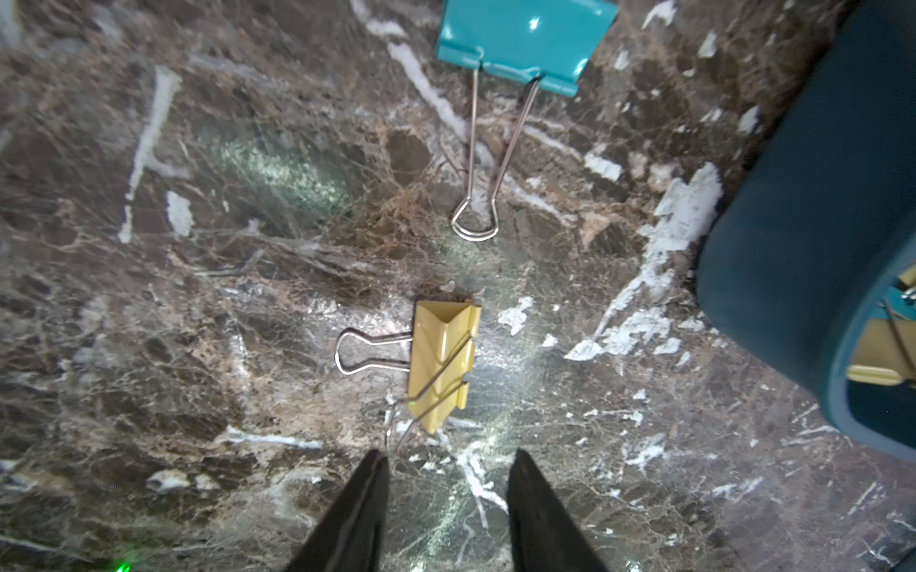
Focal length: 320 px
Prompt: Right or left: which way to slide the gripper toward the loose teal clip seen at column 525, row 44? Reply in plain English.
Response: Confirmed: right.

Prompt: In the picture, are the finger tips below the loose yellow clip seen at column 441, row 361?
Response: Yes.

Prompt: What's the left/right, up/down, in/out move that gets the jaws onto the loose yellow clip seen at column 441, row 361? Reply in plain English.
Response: About 0.1 inches to the left, 0.3 inches up and 1.5 inches forward.

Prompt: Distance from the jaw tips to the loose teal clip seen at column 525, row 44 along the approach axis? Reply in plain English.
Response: About 2.4 inches along the axis.

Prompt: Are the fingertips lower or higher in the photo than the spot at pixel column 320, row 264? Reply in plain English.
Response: The fingertips are lower in the photo.

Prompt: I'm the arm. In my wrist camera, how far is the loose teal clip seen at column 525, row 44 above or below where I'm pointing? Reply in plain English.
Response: I'd say 4.2 inches up.

